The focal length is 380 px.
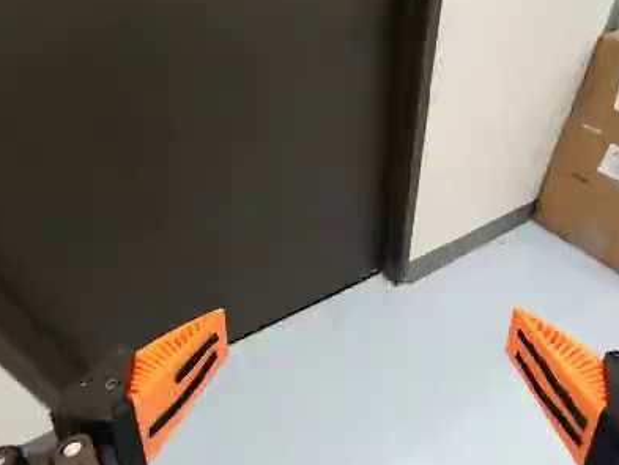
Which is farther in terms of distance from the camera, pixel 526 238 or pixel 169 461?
pixel 526 238

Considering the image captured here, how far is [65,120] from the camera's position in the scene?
639mm

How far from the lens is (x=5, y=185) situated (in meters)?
0.649

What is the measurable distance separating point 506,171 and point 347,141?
605 millimetres

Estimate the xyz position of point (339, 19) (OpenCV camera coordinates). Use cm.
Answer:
(6.0, -41.6, 72.5)

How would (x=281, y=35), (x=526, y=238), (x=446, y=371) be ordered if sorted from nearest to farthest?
(x=281, y=35) → (x=446, y=371) → (x=526, y=238)

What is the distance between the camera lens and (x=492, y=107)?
3.108 ft

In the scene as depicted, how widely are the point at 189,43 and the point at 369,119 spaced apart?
41.4 cm

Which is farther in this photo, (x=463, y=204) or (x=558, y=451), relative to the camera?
(x=463, y=204)

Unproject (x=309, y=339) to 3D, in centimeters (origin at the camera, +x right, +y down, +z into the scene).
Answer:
(0.4, 30.1, 106.9)

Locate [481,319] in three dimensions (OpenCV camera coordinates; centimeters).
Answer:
(51.3, 25.7, 105.9)

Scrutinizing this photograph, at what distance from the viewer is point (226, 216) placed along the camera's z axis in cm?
86.1

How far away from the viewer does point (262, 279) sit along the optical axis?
1013 millimetres

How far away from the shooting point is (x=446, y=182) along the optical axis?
1.034m

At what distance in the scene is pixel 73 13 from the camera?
570 mm

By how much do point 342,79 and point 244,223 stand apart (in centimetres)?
38.6

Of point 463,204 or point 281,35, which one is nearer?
point 281,35

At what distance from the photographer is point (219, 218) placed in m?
0.857

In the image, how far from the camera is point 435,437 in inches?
32.78

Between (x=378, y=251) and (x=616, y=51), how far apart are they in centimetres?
89.6

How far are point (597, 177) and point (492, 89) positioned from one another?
0.534 m

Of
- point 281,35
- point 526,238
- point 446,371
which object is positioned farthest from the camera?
point 526,238

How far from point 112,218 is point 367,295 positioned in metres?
0.725
